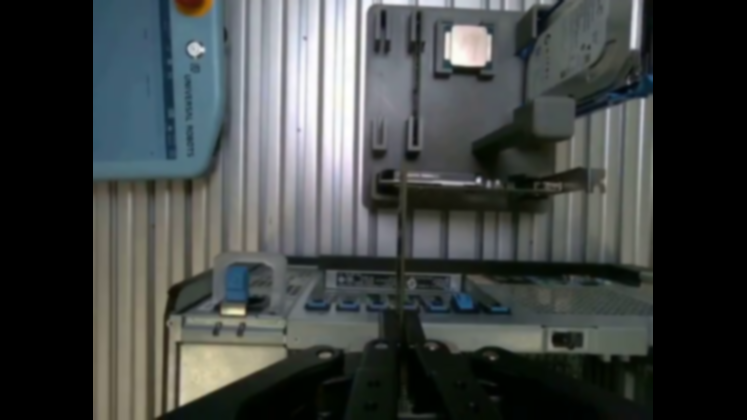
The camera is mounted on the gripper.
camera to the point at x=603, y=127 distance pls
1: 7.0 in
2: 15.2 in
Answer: 2
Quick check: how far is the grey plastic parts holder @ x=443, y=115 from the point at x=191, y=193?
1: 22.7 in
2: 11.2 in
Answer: 2
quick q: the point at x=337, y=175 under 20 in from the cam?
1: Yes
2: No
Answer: 1
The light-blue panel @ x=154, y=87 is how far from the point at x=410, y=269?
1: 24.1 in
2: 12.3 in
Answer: 2
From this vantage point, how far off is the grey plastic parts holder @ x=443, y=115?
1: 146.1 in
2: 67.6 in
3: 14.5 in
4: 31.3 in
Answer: 3
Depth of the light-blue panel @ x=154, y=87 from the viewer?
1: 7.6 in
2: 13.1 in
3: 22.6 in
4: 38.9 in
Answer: 2
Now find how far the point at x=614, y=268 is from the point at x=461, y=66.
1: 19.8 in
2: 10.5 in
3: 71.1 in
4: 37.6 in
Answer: 2
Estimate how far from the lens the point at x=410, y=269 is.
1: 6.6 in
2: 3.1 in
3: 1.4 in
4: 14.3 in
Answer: 4
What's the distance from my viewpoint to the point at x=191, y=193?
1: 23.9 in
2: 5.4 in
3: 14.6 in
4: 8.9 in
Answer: 3
